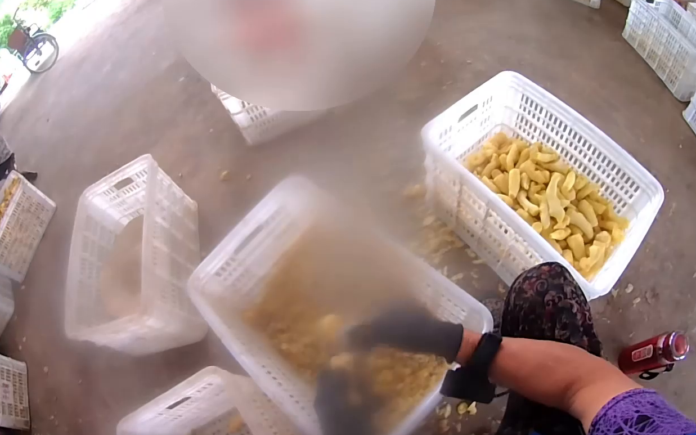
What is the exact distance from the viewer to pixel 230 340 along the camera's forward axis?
23.92 inches

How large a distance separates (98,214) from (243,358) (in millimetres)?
812

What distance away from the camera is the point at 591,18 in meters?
1.17

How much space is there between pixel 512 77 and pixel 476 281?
53.4 cm

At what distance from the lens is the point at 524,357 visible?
13.40 inches

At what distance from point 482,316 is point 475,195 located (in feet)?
0.89

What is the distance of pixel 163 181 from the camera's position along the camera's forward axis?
879 millimetres

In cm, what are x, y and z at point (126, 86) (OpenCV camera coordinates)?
(-138.4, -81.3, 172.5)

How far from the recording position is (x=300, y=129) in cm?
114.9

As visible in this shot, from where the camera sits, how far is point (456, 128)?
781mm

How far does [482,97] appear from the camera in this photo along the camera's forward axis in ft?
2.60

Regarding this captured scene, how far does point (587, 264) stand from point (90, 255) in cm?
140.3

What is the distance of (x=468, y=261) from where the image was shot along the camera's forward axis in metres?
0.85

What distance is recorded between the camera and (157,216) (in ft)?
2.75

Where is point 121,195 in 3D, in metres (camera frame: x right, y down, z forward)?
(-0.773, -0.071, 0.996)

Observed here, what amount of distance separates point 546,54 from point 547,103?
21.75 inches

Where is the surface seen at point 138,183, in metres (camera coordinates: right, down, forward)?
(-0.679, -0.107, 0.969)
